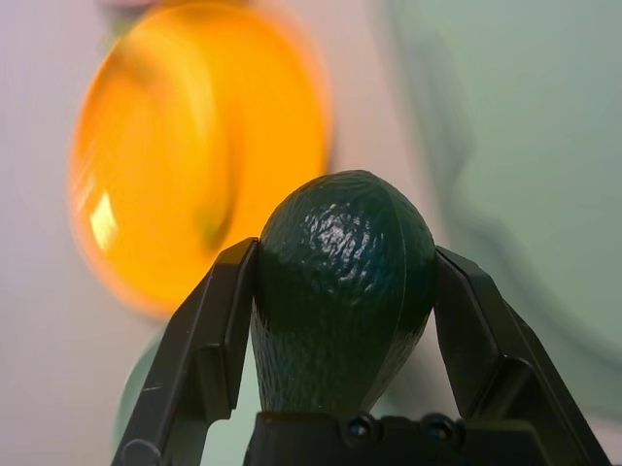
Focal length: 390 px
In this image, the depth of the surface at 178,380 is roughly 7.4 centimeters.
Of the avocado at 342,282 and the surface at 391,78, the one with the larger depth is the surface at 391,78.
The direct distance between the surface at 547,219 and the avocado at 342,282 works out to 13.0 centimeters.
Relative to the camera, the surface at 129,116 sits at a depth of 28.1 centimeters.
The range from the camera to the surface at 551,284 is 17.5 centimeters.
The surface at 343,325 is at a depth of 10.0 centimeters.
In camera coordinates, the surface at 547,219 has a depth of 17.7 centimeters.
